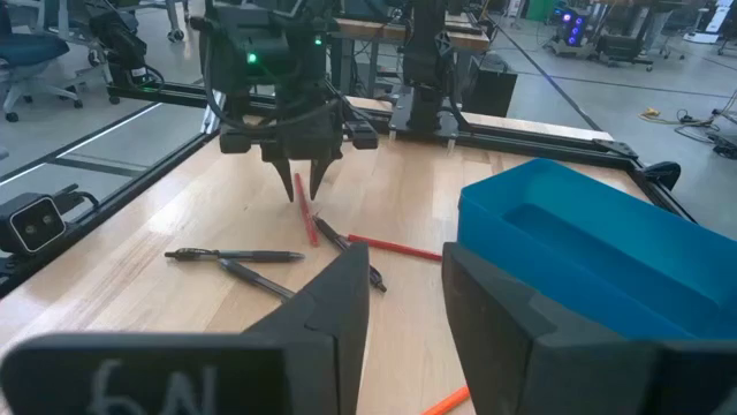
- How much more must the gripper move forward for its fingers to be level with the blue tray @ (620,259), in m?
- 0.300 m
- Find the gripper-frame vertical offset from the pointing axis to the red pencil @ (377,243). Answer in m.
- Down: 0.137 m
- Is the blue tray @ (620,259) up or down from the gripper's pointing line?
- Down
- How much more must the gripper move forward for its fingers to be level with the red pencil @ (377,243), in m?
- 0.294 m
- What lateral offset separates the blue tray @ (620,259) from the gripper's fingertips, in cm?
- Right: 29.3 cm
